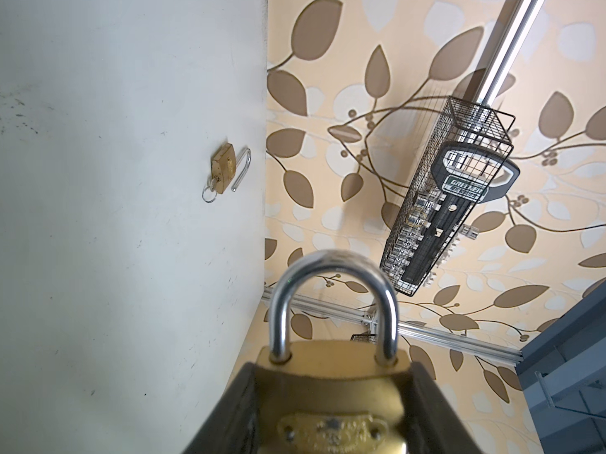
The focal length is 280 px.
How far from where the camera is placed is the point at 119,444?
13.61 inches

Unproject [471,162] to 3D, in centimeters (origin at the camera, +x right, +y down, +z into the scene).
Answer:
(27.2, -9.7, 41.5)

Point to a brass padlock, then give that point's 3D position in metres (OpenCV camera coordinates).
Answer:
(331, 407), at (0.009, 0.048, 0.079)

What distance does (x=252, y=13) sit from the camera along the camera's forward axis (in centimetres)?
42.2

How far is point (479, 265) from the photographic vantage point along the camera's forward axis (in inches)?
28.81

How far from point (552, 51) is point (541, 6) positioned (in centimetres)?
8.5

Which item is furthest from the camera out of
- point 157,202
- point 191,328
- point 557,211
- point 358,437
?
point 557,211

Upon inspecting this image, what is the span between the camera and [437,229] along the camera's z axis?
1.644 feet

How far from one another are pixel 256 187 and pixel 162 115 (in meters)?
0.338

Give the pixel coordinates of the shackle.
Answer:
[334,275]

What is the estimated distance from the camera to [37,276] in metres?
0.208

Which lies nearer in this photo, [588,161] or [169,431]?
[169,431]

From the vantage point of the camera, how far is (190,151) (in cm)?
34.7

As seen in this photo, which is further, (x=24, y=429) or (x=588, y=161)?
(x=588, y=161)

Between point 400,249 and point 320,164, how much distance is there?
0.872 ft

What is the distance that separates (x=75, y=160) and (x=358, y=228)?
62.9 centimetres

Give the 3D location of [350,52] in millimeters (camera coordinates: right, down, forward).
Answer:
(92, -305, 505)

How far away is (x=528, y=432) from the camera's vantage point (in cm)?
76.8

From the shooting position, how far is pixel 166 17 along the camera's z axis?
0.262 meters
